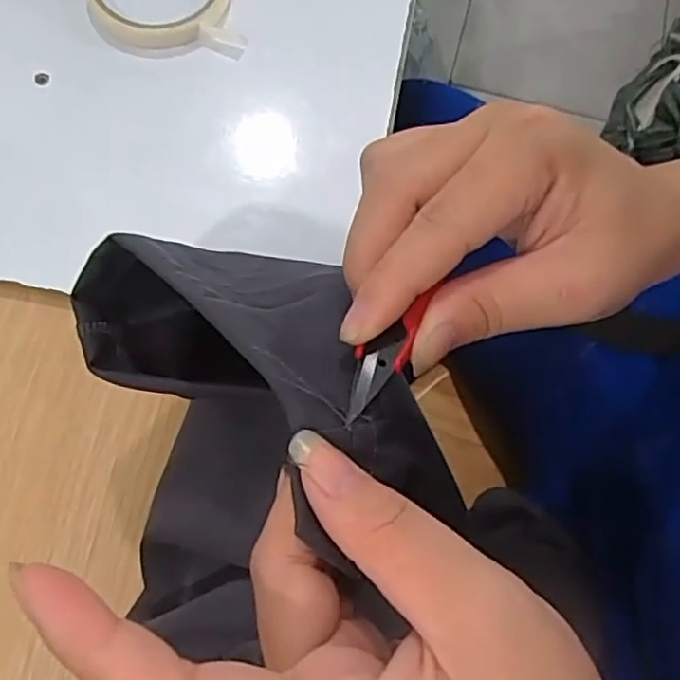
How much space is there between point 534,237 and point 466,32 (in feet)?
4.203

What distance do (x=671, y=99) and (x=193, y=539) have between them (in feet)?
3.193

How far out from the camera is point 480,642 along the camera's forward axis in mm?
156

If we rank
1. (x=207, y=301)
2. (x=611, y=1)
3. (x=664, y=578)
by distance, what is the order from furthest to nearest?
(x=611, y=1) → (x=664, y=578) → (x=207, y=301)

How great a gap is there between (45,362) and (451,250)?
24.9 centimetres

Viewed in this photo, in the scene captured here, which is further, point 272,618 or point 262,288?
point 262,288

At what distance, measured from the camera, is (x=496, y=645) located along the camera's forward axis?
156 mm

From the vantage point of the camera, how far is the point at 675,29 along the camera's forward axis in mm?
1024

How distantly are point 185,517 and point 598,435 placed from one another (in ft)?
0.790

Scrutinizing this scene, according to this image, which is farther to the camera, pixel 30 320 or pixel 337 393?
pixel 30 320

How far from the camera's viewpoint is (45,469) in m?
0.338

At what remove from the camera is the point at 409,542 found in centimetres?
16.6

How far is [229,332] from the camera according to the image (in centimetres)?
20.4

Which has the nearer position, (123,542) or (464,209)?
(464,209)

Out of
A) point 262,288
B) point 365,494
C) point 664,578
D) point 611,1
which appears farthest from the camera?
point 611,1

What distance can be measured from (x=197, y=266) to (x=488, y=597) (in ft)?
0.512

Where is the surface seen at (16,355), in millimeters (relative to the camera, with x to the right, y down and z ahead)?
(-173, 8, 355)

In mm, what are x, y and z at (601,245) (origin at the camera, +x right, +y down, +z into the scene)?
(78, -29, 204)

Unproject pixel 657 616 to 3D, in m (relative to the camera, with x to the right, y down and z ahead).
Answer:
(0.144, 0.125, 0.328)

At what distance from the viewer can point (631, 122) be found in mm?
1030

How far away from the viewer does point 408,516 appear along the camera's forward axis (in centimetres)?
17.1

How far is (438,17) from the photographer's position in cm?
131.5

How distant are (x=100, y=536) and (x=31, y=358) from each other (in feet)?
0.329
